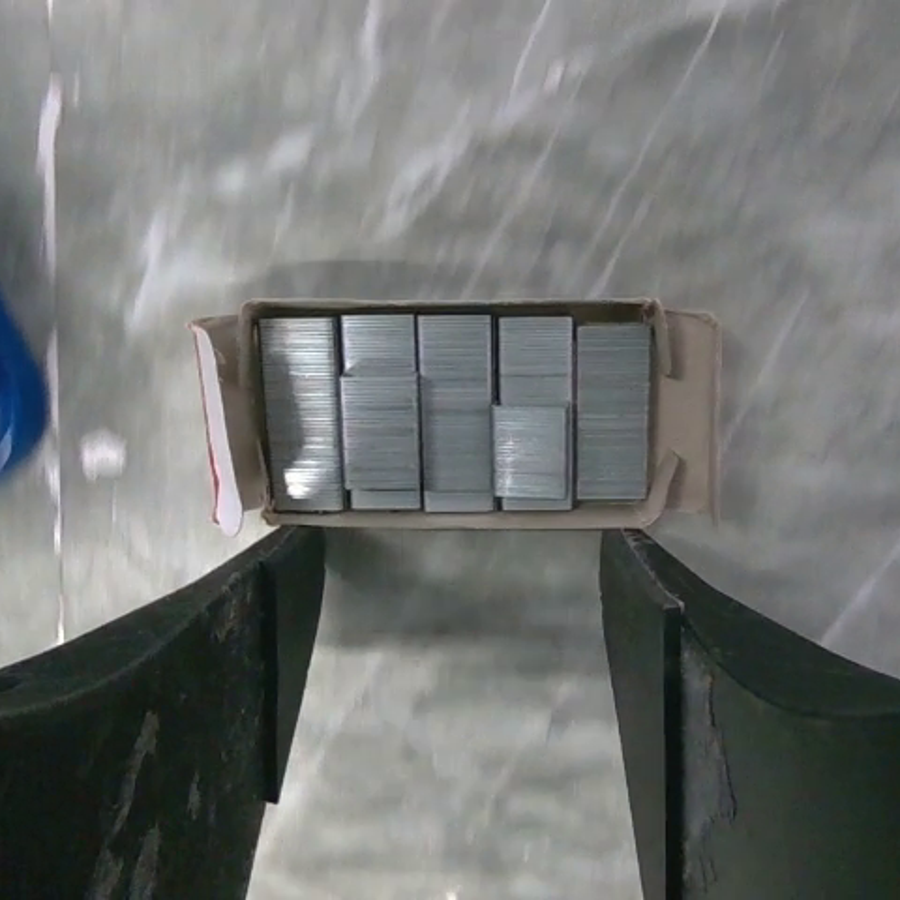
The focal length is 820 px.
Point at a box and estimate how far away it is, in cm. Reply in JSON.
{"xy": [683, 411], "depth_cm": 14.4}
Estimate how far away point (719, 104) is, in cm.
13.4
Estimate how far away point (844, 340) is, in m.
0.143
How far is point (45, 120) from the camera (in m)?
0.137
